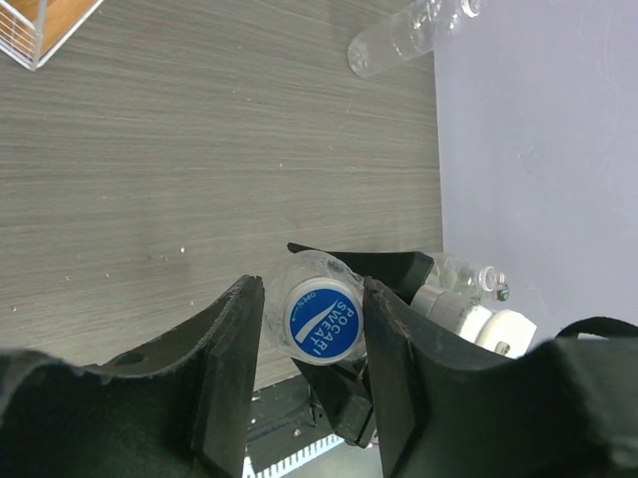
Looking through the camera, the surface at [450, 162] is about 30.1 in away.
The extra depth of the surface at [489, 118] over the surface at [280, 229] is 7.6 in.
The camera depth at the surface at [542, 173] is 25.8 in.
